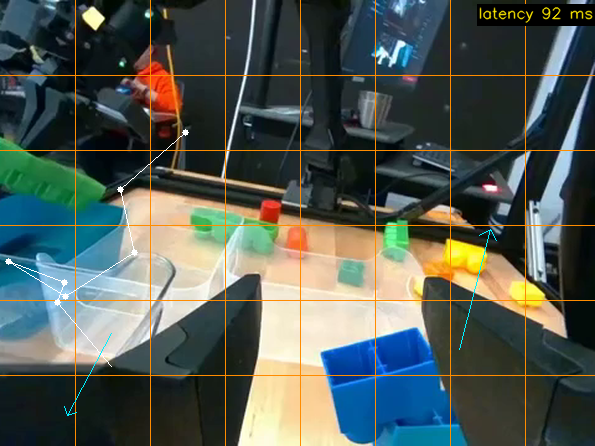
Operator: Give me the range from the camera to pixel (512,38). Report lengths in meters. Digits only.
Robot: 2.28
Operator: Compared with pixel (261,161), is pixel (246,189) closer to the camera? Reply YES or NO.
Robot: YES
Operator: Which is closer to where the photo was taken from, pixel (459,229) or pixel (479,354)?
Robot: pixel (479,354)
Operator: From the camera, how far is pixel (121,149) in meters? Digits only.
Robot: 2.48
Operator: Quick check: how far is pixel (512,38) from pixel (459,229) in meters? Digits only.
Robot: 2.04
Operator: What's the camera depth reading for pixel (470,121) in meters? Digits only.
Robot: 2.43
